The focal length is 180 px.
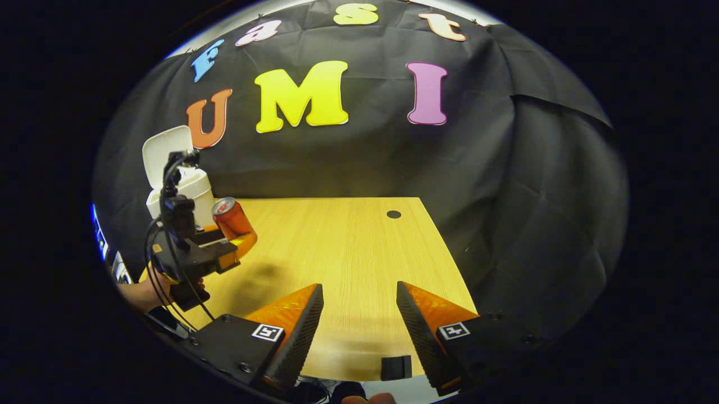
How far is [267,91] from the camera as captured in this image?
45.0cm

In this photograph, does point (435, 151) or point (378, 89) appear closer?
point (378, 89)

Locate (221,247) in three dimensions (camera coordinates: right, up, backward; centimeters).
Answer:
(-20.8, -6.9, -20.1)

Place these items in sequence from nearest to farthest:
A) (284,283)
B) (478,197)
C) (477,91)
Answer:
1. (284,283)
2. (477,91)
3. (478,197)

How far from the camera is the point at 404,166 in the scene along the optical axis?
0.643 m

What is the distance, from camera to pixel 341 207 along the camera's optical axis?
68.9 centimetres

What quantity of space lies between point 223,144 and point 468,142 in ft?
3.234

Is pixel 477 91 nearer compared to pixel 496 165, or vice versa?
pixel 477 91

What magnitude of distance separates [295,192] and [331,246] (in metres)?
0.350

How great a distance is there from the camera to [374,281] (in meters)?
0.386

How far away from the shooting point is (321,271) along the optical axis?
0.414 meters

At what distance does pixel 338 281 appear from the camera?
1.270 feet

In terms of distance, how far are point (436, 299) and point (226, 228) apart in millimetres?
312

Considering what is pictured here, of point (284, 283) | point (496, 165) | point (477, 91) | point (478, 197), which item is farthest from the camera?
point (478, 197)

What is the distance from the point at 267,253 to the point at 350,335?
34.4cm

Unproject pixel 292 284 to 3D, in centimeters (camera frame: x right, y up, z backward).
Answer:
(-16.2, -21.0, -37.0)

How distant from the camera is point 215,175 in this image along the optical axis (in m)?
0.616

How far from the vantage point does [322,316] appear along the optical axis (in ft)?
0.979

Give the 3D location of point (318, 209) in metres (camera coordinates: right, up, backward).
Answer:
(-0.160, -0.011, -0.680)

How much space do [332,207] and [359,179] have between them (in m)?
0.164

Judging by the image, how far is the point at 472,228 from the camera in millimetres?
745

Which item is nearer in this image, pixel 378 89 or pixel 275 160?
pixel 378 89

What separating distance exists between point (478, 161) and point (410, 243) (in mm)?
472
